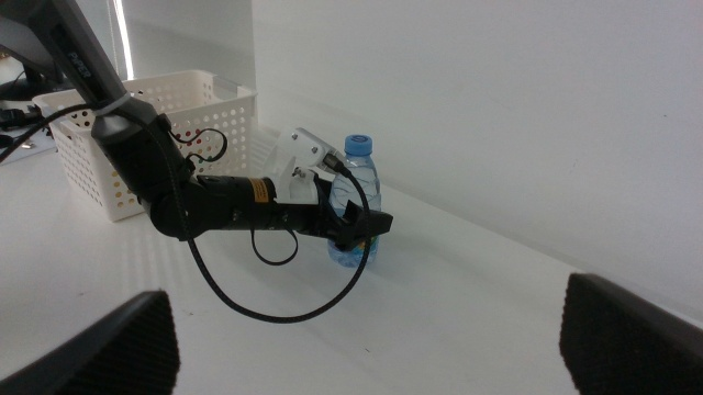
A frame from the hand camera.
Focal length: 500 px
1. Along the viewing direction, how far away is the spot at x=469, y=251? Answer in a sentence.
The camera is 682 millimeters from the spot at x=469, y=251.
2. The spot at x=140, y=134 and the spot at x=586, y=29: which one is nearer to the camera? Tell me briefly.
The spot at x=140, y=134.
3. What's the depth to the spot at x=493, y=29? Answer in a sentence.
The depth is 664 millimeters.
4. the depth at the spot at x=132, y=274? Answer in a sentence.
It's 598 millimeters away.
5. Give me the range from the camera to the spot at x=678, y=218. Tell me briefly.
Approximately 592 millimeters.
